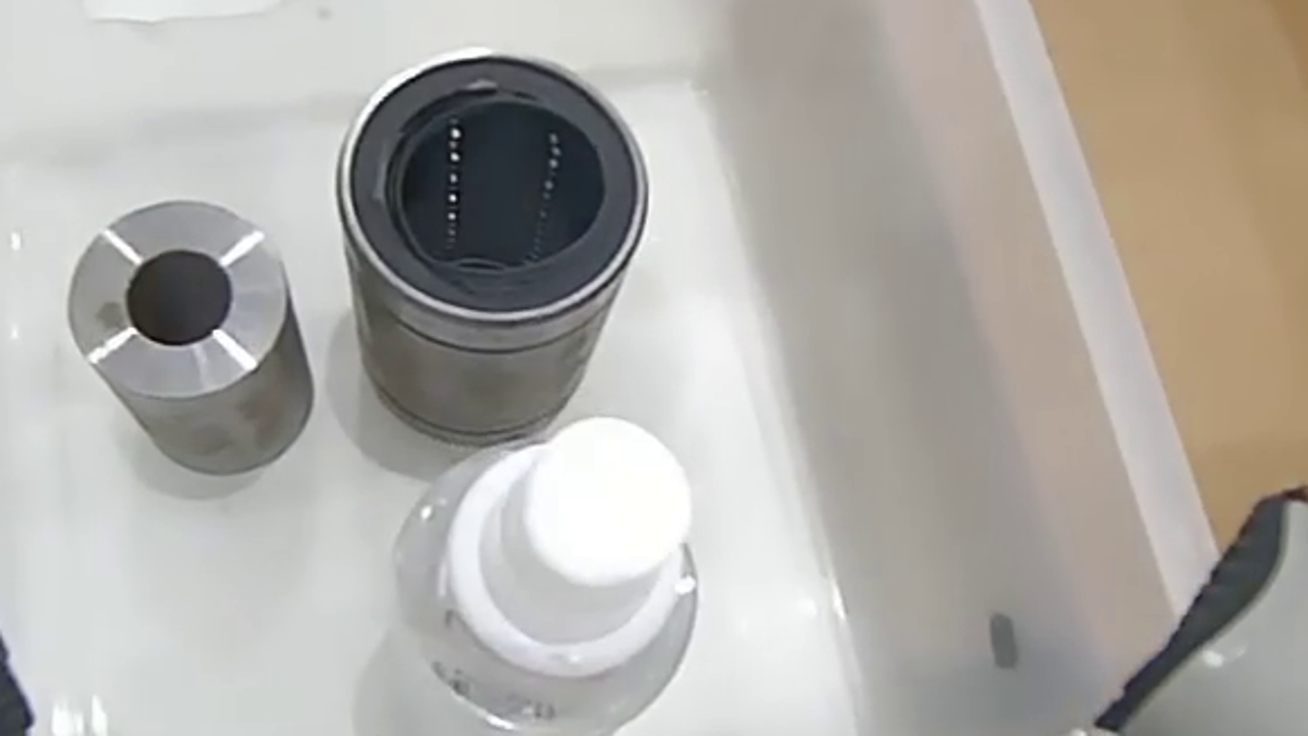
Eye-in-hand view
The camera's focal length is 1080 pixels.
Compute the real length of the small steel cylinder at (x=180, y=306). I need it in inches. I make the small steel cylinder at (x=180, y=306) about 2.2in.
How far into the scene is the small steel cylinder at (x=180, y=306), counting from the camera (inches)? 7.7in or so.
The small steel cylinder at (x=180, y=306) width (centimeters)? Roughly 3.5cm.
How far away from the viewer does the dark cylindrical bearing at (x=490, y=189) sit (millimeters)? 199mm, roughly.
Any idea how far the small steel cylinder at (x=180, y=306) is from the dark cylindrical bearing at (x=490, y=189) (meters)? About 0.060m.
